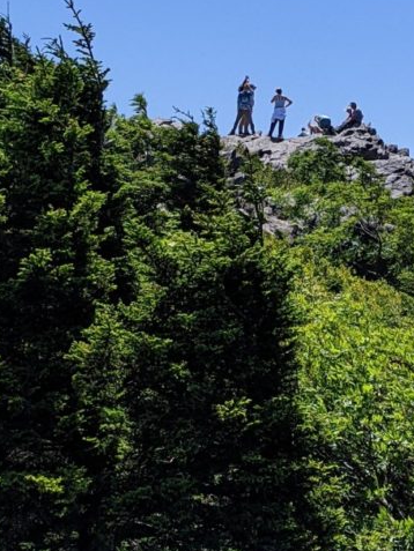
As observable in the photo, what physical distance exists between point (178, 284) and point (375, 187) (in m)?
25.4

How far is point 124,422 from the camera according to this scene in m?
8.68

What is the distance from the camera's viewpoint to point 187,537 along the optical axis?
883 cm

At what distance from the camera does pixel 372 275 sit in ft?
89.7

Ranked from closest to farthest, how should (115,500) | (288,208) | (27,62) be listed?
(115,500), (27,62), (288,208)

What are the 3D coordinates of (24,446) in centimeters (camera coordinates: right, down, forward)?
(-198, 189, 872)

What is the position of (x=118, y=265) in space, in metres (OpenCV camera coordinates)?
(-1.21, -0.15, 10.84)

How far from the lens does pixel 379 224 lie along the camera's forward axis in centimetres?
2884

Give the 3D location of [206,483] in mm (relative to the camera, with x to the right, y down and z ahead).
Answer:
(7, 2435, 9012)

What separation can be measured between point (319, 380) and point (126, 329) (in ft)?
14.5

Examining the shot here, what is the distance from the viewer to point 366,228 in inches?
1123

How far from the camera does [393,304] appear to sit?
22218 millimetres

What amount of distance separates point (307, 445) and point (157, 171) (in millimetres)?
8178

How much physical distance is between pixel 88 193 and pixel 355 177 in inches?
1198

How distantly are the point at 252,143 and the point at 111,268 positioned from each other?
3738 centimetres

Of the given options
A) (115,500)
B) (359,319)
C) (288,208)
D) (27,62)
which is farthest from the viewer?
(288,208)

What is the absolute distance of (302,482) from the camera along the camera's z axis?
9.32 m

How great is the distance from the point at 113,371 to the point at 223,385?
1.30m

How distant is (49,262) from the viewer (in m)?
8.86

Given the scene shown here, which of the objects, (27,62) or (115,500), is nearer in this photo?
(115,500)

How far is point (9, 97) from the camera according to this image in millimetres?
9595

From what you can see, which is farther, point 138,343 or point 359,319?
point 359,319

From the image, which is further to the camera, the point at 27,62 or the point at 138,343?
the point at 27,62
